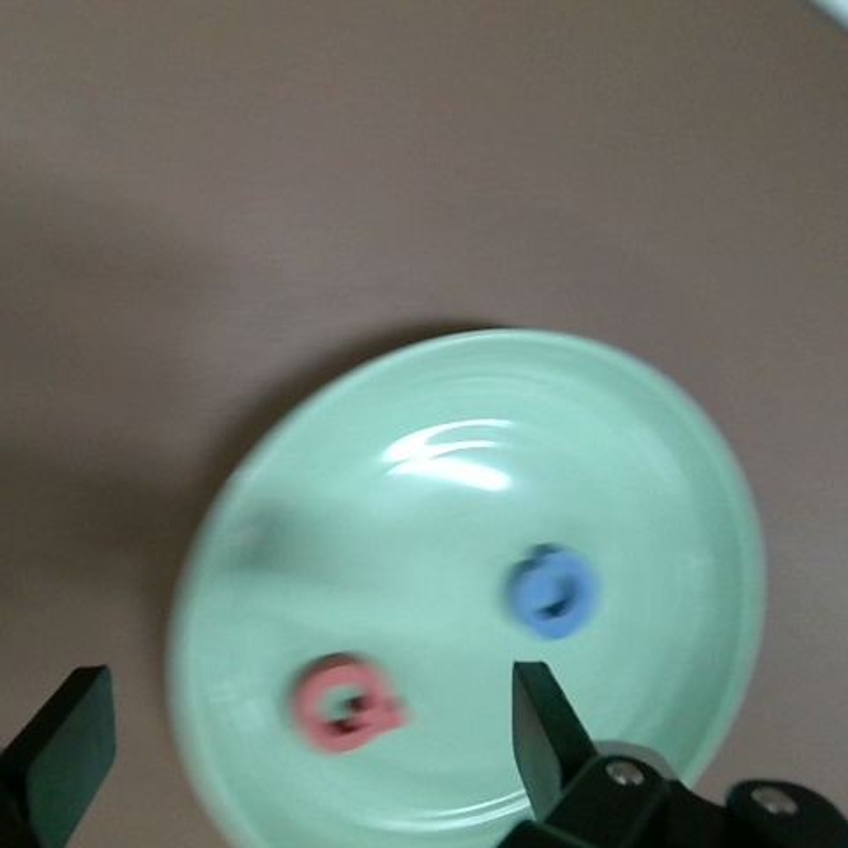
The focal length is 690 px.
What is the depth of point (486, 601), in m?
0.239
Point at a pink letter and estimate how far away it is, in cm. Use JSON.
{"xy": [348, 702], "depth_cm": 22.9}
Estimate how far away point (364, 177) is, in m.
0.212
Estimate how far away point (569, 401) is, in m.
0.231
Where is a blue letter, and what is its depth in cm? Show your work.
Pixel: (552, 592)
Edges: (522, 622), (584, 560)
Size in the image = √((584 - 522)² + (622 - 560)²) = 88 px
Physical size ≈ 3.2 cm
Depth = focal length · physical size / size in the image = 690 · 3.2 / 88 = 25.1 cm
